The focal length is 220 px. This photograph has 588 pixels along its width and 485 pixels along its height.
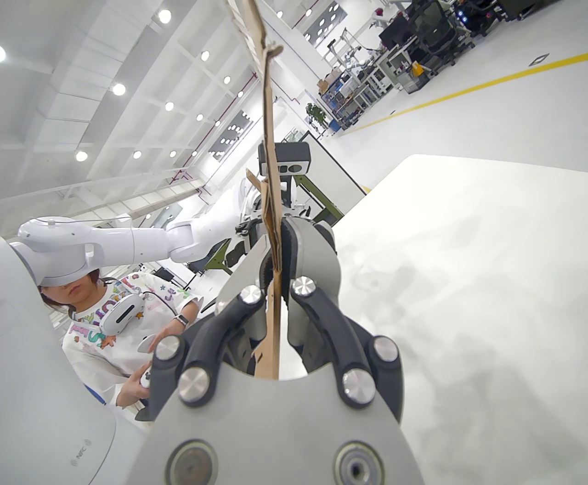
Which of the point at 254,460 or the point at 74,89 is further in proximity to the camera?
the point at 74,89

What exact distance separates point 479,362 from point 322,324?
0.218 metres

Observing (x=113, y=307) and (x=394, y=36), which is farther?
(x=394, y=36)

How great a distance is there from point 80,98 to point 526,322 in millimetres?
5366

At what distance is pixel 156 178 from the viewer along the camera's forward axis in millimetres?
5555

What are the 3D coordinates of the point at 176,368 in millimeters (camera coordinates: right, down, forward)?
(-35, 41, 63)

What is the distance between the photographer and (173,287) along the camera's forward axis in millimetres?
919

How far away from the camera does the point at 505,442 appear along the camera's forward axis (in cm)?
13.5

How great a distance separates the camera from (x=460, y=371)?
7.59 inches

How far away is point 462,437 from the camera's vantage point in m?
0.158

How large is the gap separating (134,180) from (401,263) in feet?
20.416

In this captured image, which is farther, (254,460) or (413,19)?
(413,19)

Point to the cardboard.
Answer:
(270,194)

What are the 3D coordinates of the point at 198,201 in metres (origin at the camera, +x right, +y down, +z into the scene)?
(-2.501, -0.772, 5.841)

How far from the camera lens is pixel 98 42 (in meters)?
3.022

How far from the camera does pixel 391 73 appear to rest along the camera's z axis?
95.01 inches

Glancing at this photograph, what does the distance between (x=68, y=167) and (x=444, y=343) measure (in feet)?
18.630

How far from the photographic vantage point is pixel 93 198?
4328mm
